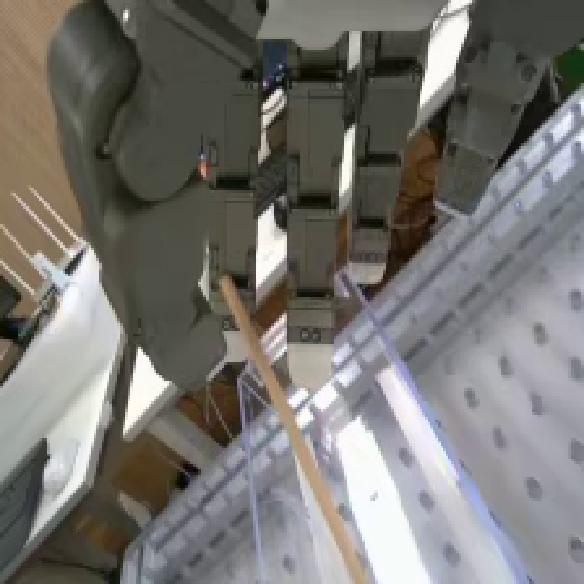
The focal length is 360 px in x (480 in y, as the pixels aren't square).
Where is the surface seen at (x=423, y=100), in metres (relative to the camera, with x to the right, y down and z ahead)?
(0.200, -0.224, 0.555)

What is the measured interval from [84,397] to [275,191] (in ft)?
2.01

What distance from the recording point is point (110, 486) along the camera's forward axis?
707 millimetres

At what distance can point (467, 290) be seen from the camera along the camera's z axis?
0.27 meters

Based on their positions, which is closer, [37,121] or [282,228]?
[282,228]

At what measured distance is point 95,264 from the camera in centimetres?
103.5

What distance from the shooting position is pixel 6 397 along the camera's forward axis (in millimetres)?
847

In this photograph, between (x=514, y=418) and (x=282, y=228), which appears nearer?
(x=514, y=418)

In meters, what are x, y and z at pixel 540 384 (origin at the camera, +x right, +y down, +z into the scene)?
(0.150, 0.043, 0.217)

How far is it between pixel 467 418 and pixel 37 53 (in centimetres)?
278.5

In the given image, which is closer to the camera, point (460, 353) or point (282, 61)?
point (460, 353)

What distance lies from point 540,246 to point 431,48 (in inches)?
18.92

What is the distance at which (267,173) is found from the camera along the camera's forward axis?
796mm

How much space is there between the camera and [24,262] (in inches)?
98.71

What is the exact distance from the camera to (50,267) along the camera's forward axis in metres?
0.99

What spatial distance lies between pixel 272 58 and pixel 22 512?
0.91 m

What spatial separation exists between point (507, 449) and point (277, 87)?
0.80 meters

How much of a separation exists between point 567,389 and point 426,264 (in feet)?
0.39

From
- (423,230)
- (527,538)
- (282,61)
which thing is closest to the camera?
(527,538)

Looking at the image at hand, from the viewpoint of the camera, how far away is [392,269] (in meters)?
1.49

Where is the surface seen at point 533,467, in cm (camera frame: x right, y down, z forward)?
(13.5, 7.6, 20.2)

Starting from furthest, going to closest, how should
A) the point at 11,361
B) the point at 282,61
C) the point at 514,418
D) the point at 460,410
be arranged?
the point at 11,361 → the point at 282,61 → the point at 460,410 → the point at 514,418

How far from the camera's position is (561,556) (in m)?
0.18
